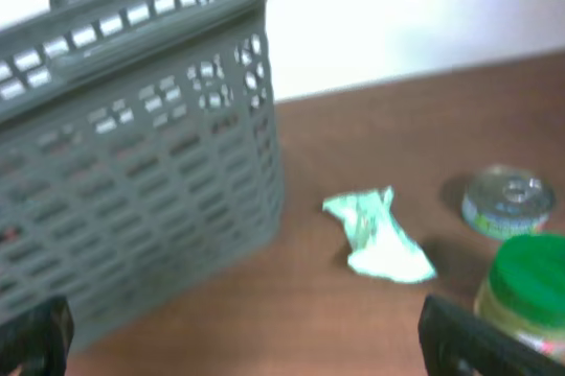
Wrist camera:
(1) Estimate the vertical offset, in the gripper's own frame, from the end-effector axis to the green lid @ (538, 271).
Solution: It's 81 millimeters down.
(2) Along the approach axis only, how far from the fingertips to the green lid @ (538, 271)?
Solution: About 120 millimeters along the axis.
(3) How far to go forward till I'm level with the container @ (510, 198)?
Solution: I'd say 234 millimeters.
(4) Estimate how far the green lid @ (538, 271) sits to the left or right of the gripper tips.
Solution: Approximately 203 millimeters right.
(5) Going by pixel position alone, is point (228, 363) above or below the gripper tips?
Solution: Point (228, 363) appears below the gripper tips in the 2D image.
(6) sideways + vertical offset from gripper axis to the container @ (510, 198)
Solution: Shift 263 millimeters right and 81 millimeters down.
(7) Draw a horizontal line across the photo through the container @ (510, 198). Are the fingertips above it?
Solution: No.
